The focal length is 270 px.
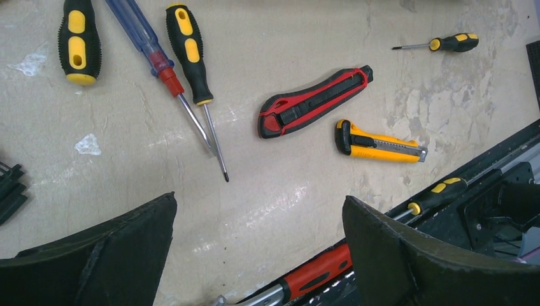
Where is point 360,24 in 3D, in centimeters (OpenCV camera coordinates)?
(10.6, -16.1, 33.4)

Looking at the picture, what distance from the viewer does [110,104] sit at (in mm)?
220

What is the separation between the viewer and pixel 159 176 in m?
0.234

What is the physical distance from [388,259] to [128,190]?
206 mm

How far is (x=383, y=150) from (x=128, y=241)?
0.951ft

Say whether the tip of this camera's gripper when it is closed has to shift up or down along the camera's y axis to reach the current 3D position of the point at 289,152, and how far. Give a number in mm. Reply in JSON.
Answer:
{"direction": "up", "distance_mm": 28}

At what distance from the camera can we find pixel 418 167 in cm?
36.9

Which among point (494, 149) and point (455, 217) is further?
point (494, 149)

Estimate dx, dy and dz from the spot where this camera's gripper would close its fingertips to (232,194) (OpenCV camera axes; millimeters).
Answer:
(-32, 12, 112)

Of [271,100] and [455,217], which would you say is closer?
[271,100]

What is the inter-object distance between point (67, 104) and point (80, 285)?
7.32 inches

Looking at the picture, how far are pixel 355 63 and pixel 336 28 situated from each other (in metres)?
0.046

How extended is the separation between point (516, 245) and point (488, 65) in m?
0.298

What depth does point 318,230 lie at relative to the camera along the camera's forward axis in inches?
11.78

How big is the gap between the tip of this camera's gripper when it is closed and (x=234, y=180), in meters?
0.117

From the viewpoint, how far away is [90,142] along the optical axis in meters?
0.213

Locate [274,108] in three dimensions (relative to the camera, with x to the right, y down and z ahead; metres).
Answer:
(0.000, -0.045, 0.265)

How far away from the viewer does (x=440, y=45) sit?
376 millimetres

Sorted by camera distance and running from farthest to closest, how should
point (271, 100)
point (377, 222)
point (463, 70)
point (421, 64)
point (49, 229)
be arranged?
point (463, 70)
point (421, 64)
point (271, 100)
point (49, 229)
point (377, 222)

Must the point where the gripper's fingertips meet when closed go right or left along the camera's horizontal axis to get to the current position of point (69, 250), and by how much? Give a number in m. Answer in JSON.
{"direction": "left", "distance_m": 0.048}

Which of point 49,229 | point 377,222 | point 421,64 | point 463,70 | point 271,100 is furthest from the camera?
point 463,70

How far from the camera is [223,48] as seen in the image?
261 mm

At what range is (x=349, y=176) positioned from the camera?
319 millimetres

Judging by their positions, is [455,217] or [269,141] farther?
[455,217]

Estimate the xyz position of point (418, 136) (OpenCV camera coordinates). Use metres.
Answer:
(0.196, -0.025, 0.371)

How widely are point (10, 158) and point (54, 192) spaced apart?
0.036 meters

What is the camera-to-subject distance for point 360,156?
1.038 ft
